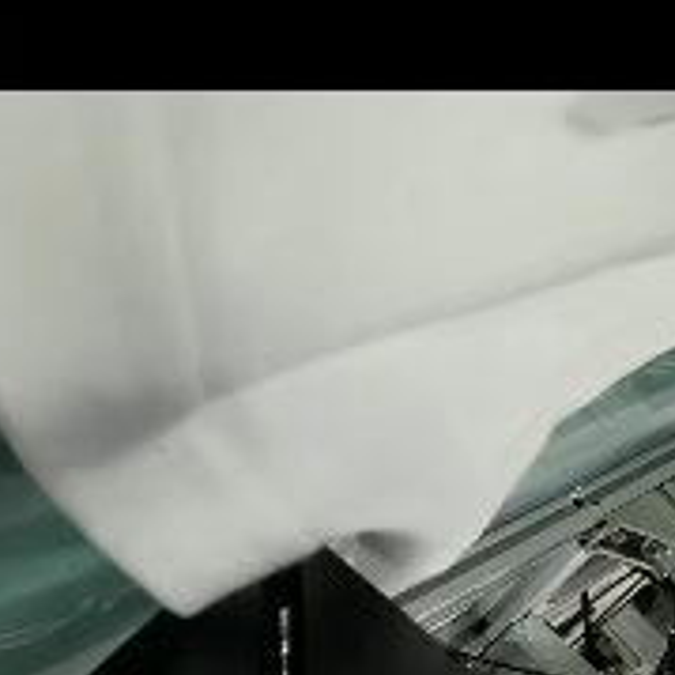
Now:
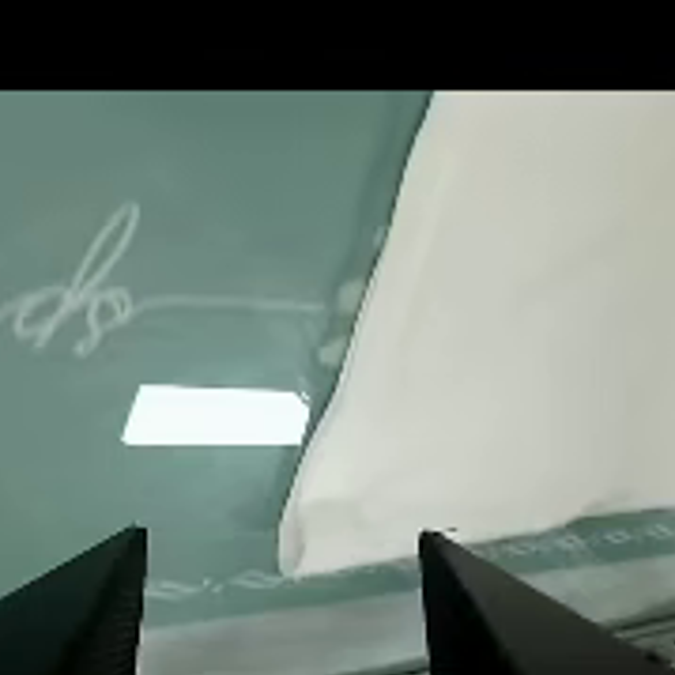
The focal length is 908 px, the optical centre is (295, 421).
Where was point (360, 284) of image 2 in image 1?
out of view
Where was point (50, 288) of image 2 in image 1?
out of view
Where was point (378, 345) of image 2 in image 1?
out of view
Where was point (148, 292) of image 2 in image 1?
out of view
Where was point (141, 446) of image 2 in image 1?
out of view
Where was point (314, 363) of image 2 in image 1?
out of view
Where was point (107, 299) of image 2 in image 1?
out of view
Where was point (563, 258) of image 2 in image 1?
out of view
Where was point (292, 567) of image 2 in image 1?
out of view
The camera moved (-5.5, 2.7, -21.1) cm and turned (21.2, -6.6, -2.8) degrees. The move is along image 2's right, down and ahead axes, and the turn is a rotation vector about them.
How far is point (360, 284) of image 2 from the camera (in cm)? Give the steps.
Match in image 1: out of view, so can't triangulate
Depth by eye: about 27.7 cm
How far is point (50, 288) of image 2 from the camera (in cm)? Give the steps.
Match in image 1: out of view, so can't triangulate
Depth by eye: about 23.0 cm
